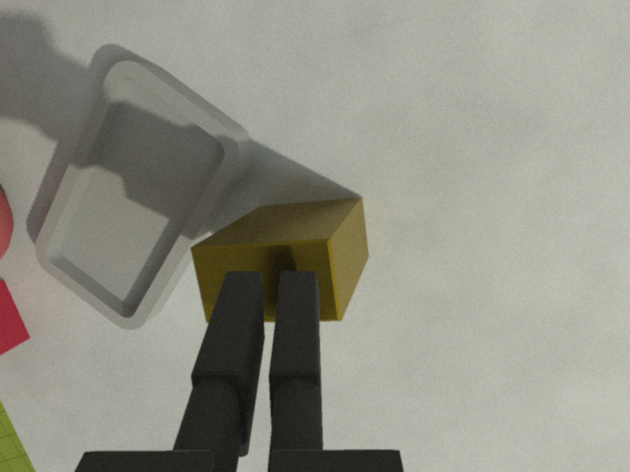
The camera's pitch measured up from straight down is 21°.
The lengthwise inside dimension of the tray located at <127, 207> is 9.3 cm.
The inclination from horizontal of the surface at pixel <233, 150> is 0°.
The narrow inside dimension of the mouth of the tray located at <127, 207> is 4.9 cm.
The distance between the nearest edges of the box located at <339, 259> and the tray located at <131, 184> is 1.3 cm.
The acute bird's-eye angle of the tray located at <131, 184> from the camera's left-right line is 56°.
